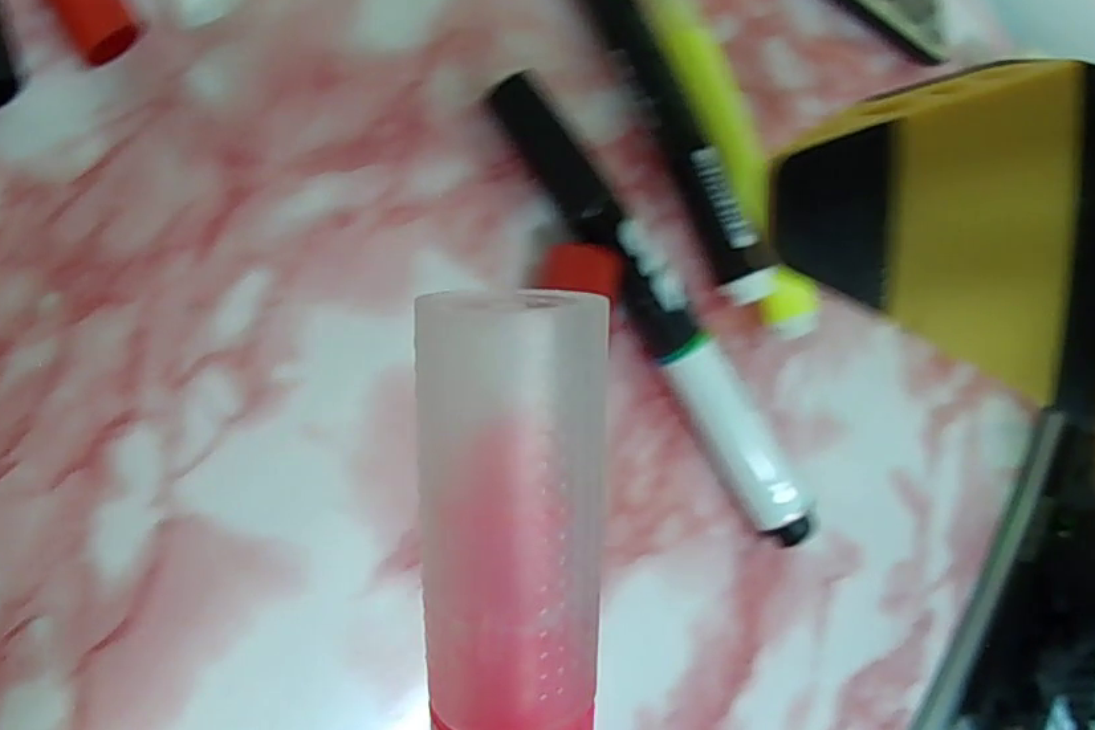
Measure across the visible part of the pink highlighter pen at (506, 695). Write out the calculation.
Real size ≈ 1.4 cm
Edges: (430, 694), (594, 698)
Apparent size = √((594 - 430)² + (698 - 694)²) = 164 px
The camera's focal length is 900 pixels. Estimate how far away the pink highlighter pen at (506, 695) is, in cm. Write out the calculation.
Depth = focal length × real size / apparent size = 900 × 1.4 / 164 = 7.7 cm
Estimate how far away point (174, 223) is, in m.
0.169
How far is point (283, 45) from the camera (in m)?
0.188
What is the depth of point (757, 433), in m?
0.229
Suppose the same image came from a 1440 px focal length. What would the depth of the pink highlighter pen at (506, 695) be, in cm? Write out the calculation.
Depth = focal length × real size / apparent size = 1440 × 1.4 / 164 = 12.3 cm
